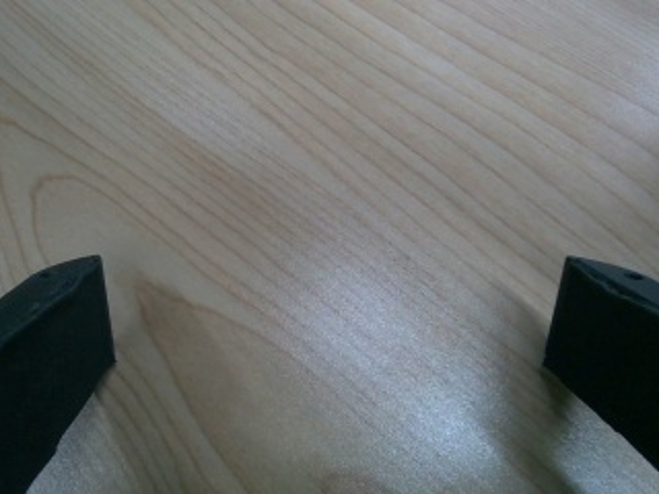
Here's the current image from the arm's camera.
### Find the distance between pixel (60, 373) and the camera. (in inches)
About 2.6in.

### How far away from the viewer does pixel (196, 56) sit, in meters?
0.133m, roughly.

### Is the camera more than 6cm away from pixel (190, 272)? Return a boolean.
True

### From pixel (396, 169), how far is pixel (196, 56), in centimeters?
It comes to 7.1cm.

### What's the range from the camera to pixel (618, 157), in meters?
Approximately 0.128m.

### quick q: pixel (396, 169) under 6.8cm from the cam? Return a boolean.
False

